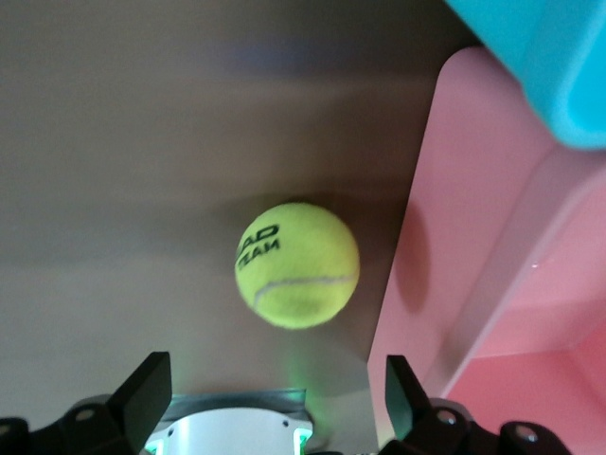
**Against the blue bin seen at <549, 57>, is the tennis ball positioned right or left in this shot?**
Left

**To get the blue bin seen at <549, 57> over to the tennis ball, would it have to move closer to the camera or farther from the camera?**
Farther

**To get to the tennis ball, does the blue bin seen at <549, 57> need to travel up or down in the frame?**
Down

